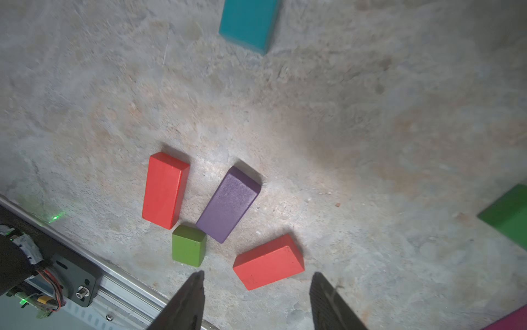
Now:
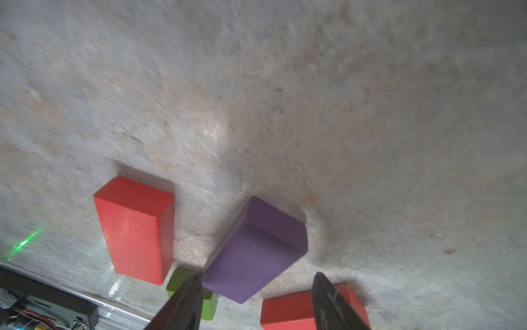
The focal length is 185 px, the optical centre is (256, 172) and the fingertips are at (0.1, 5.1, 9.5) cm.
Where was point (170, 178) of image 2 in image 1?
[190, 154]
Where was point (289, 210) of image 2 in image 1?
[252, 176]
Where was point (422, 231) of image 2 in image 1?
[321, 190]
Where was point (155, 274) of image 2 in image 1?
[168, 217]
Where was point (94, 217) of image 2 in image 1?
[135, 181]
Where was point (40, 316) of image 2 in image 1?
[54, 279]
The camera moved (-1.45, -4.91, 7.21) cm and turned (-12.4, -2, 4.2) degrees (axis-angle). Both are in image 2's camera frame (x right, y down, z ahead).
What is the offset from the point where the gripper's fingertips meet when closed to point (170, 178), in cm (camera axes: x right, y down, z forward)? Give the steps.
In image 1: (190, 154)
Lens distortion: small
Without the rotation = (190, 154) rotated by (12.4, 2, -4.2) degrees = (192, 117)
Disparity in y = 117 − 178 = -61 px
Pixels from centre = 117 − 172 = -55 px
Depth = (focal length × move down − pixels from centre × move ahead) / disparity = (185 × (-4.91) − (-55) × 7.21) / (-61) = (-908.35 − (-396.55)) / (-61) = -511.8 / (-61) = 8.4 cm
Right of the camera = (x − centre x) × depth / focal length = (170 − 256) × 8.4 / 185 = -3.9 cm
Down from the camera = (y − centre y) × depth / focal length = (178 − 172) × 8.4 / 185 = 0.3 cm
From the fingertips = (right, down, depth) − fingertips = (-3.9, 0.3, 8.4) − (0.1, 5.1, 9.5) = (-4.0, -4.8, -1.1) cm
Between the fingers? no
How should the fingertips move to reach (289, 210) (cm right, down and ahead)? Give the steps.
In image 1: (252, 176)
Lens distortion: small
Without the rotation = (252, 176) rotated by (12.4, 2, -4.2) degrees = (257, 136)
Disparity in y = 136 − 210 = -74 px
Pixels from centre = 136 − 172 = -36 px
Depth = (focal length × move down − pixels from centre × move ahead) / disparity = (185 × (-4.91) − (-36) × 7.21) / (-74) = (-908.35 − (-259.56)) / (-74) = -648.79 / (-74) = 8.8 cm
Right of the camera = (x − centre x) × depth / focal length = (289 − 256) × 8.8 / 185 = 1.6 cm
Down from the camera = (y − centre y) × depth / focal length = (210 − 172) × 8.8 / 185 = 1.8 cm
From the fingertips = (right, down, depth) − fingertips = (1.6, 1.8, 8.8) − (0.1, 5.1, 9.5) = (1.5, -3.3, -0.7) cm
Between the fingers? no
